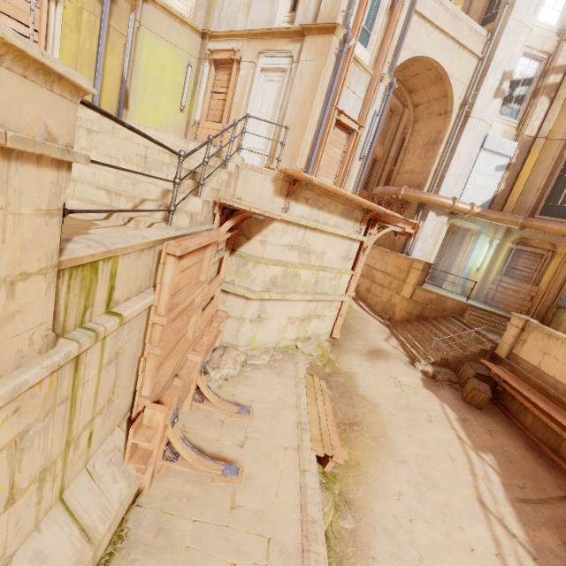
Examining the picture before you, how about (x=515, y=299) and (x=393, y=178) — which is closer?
(x=515, y=299)

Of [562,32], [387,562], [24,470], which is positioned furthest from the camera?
[562,32]

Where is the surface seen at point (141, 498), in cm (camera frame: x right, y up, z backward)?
(-196, -297, -390)

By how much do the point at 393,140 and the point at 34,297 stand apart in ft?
91.2

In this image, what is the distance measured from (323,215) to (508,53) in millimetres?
12395

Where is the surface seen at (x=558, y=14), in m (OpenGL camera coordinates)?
(12.05, 11.74, -12.38)

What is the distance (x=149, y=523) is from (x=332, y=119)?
1100 cm

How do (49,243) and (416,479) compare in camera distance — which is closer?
(49,243)

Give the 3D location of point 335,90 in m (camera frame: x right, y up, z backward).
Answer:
(1.74, 6.37, -9.37)

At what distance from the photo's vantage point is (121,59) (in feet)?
24.0

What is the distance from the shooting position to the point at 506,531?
565cm

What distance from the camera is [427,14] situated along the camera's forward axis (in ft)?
36.9

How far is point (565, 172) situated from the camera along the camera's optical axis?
12758 millimetres

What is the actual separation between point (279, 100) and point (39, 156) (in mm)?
10164

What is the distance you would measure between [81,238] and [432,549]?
7340mm

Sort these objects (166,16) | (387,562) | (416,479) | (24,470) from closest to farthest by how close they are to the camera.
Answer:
1. (24,470)
2. (387,562)
3. (416,479)
4. (166,16)

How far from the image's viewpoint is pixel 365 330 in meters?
12.1

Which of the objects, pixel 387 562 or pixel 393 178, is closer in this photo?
pixel 387 562

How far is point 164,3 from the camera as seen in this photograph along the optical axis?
979cm

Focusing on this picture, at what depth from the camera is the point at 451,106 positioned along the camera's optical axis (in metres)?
13.0

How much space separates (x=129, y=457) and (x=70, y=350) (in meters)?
2.35

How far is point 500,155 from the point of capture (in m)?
13.4

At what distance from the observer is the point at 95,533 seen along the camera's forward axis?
115 inches
